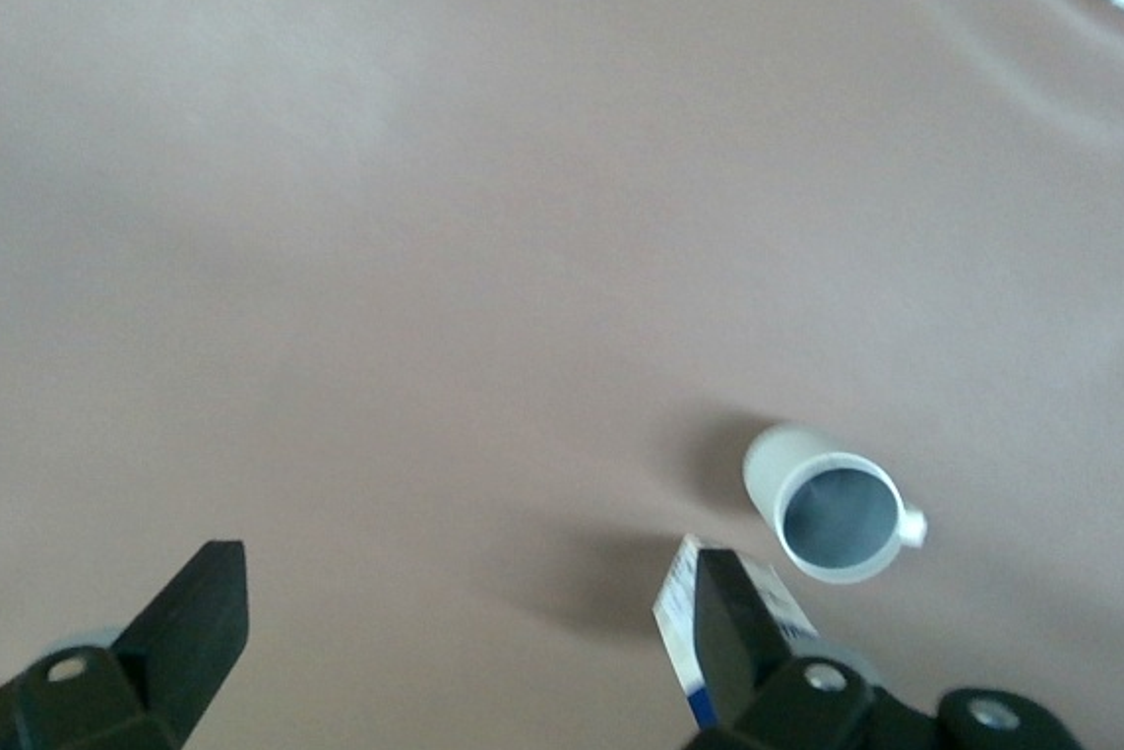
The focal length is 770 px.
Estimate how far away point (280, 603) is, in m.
0.616
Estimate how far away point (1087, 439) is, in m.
0.586
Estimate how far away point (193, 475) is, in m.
0.610
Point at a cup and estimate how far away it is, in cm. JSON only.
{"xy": [835, 508], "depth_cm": 58.1}
